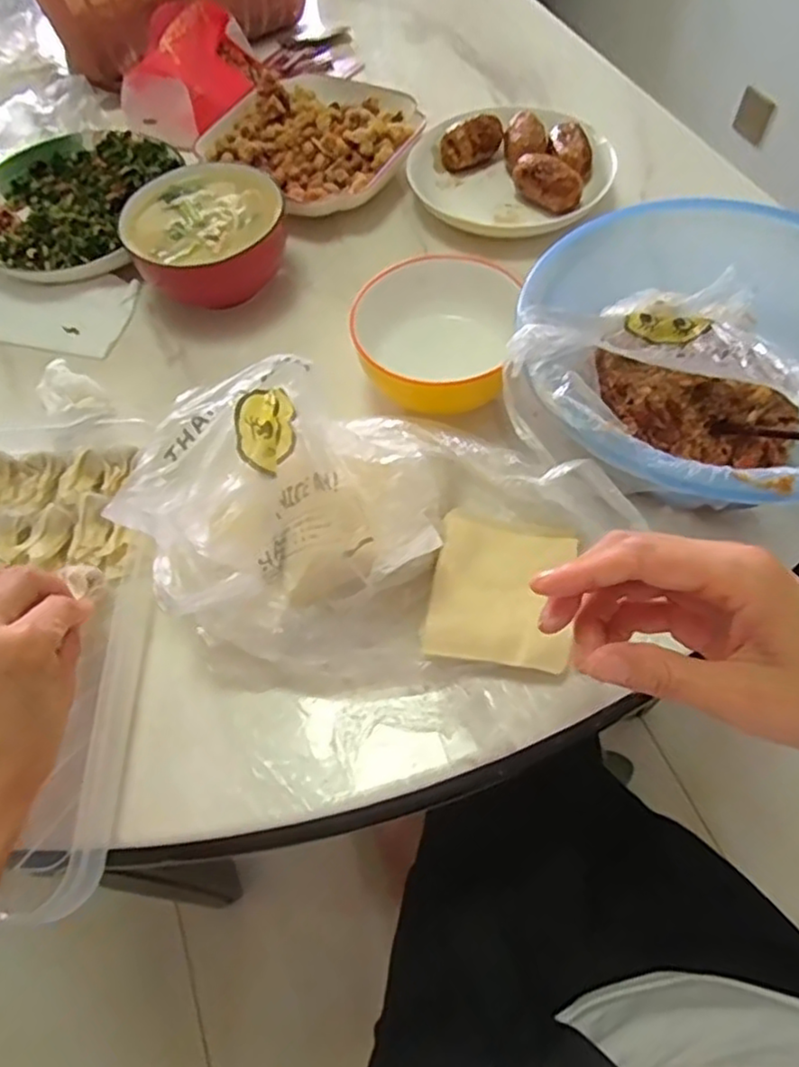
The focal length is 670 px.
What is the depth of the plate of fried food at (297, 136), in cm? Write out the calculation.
Edges: (245, 98), (385, 186)
True span ≈ 15.9 cm
Apparent span = √((385 - 245)² + (186 - 98)²) = 165 px
Distance from the camera = focal length × true span / apparent span = 670 × 15.9 / 165 = 64.6 cm
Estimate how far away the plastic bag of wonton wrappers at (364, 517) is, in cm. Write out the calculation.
Edges: (189, 391), (594, 540)
True span ≈ 24.1 cm
Apparent span = √((594 - 189)² + (540 - 391)²) = 432 px
Distance from the camera = focal length × true span / apparent span = 670 × 24.1 / 432 = 37.4 cm
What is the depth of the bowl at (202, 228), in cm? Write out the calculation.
Edges: (119, 235), (286, 235)
True span ≈ 13.9 cm
Apparent span = 286 - 119 = 167 px
Distance from the camera = focal length × true span / apparent span = 670 × 13.9 / 167 = 55.8 cm
